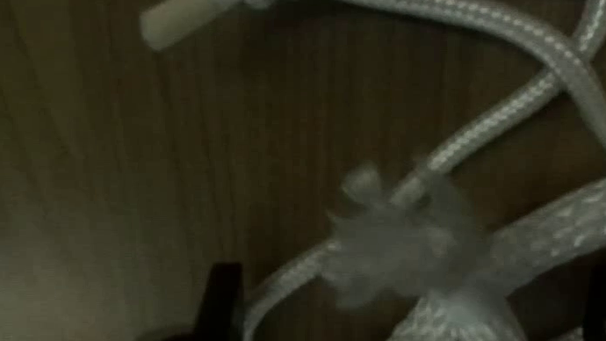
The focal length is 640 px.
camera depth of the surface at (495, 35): 14 cm
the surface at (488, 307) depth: 14 cm
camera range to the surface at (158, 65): 15 cm
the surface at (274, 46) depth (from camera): 15 cm
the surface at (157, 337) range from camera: 18 cm
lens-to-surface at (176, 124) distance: 16 cm
